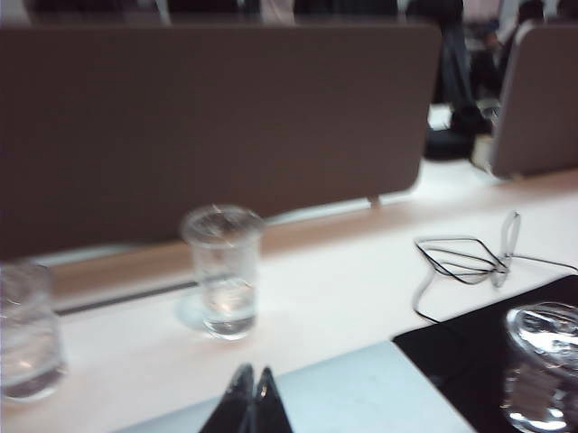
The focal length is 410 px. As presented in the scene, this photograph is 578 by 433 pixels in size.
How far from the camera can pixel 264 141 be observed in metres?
0.691

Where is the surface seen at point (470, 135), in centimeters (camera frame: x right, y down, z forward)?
(48.0, -22.6, 113.4)

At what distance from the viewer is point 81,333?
1.724ft

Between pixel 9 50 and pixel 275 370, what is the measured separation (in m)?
0.503

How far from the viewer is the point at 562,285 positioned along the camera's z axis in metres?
0.617

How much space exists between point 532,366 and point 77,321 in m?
0.529

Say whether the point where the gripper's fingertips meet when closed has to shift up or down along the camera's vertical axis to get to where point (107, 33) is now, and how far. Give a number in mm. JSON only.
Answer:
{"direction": "up", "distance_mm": 277}

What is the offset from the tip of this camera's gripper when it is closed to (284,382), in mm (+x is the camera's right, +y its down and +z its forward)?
(-3, 137, 339)

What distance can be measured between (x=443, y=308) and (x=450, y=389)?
0.149 metres

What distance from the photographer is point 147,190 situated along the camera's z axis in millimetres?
654

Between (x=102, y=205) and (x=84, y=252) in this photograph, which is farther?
(x=84, y=252)

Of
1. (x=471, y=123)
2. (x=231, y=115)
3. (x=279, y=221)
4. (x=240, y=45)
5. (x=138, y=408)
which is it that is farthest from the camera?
(x=471, y=123)

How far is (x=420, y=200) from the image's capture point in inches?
35.43

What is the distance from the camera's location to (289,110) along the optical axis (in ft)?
2.240

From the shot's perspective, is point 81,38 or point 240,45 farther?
point 240,45

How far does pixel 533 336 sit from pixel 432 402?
119mm

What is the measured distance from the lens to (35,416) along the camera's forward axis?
41.7 centimetres

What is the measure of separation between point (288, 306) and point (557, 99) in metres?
0.791

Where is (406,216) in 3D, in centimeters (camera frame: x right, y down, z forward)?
(22.3, -0.3, 83.0)

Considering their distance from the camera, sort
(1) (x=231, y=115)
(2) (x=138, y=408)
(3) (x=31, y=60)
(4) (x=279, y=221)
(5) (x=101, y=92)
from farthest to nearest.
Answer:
(4) (x=279, y=221) → (1) (x=231, y=115) → (5) (x=101, y=92) → (3) (x=31, y=60) → (2) (x=138, y=408)

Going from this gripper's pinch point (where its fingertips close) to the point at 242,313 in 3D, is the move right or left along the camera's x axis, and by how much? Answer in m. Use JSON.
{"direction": "left", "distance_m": 0.057}

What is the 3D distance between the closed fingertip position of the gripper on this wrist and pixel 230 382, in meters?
0.398

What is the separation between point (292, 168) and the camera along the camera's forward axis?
735mm

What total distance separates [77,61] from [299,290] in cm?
43.1

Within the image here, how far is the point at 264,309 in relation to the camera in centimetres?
56.8

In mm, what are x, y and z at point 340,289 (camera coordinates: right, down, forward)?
(66, 107, 612)

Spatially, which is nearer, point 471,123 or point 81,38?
point 81,38
